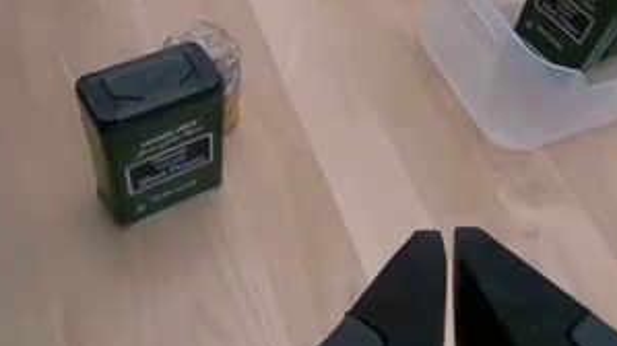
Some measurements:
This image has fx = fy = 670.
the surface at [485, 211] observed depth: 37.4 cm
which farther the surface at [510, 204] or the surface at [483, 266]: the surface at [510, 204]
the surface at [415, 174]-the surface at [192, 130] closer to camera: the surface at [192, 130]
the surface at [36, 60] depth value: 39.8 cm
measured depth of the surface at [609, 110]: 40.7 cm
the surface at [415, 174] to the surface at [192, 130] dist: 13.6 cm
